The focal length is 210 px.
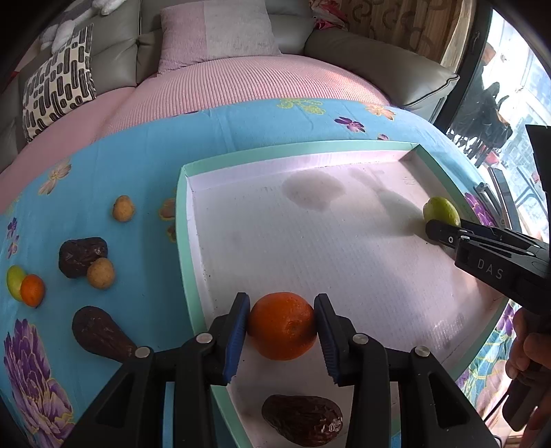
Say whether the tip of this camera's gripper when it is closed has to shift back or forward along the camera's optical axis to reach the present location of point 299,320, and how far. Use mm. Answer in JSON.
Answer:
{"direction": "back", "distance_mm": 32}

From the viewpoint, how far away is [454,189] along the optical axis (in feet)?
0.613

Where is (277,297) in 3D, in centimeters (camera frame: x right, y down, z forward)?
(-0.1, 2.8, 10.8)

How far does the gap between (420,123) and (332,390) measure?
0.503 m

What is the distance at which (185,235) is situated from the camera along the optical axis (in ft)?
0.402

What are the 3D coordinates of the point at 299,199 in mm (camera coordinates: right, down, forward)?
(17, -38, 178)

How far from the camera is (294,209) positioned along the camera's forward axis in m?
0.172

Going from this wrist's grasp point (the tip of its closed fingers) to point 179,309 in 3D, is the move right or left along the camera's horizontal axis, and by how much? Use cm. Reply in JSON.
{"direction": "left", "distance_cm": 6.7}

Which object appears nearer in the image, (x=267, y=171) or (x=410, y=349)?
(x=410, y=349)

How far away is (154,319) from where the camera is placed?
12.1 centimetres

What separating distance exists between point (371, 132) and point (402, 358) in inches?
12.00

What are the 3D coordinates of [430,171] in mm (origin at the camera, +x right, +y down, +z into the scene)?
(197, -94, 214)

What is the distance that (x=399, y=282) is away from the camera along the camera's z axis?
0.148 metres

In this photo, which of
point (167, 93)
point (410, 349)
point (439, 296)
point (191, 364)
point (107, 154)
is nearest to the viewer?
point (191, 364)

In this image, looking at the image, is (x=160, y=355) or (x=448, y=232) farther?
(x=448, y=232)

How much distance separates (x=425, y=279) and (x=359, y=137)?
20.4cm

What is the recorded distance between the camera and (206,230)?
155mm

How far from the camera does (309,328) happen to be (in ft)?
0.329

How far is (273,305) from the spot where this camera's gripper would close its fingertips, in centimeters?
2.8

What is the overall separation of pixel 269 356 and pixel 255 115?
0.925 feet

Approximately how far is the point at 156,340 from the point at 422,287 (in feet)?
0.685

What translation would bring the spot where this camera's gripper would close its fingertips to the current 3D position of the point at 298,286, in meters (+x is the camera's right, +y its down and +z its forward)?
(0.013, -0.005, 0.010)

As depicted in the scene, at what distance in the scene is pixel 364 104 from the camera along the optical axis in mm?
328

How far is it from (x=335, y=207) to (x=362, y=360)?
0.449 feet

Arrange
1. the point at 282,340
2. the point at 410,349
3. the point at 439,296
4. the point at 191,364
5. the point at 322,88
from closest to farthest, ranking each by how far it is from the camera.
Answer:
the point at 191,364 < the point at 282,340 < the point at 410,349 < the point at 439,296 < the point at 322,88

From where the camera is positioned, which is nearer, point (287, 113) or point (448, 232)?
point (448, 232)

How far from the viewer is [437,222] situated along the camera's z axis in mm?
150
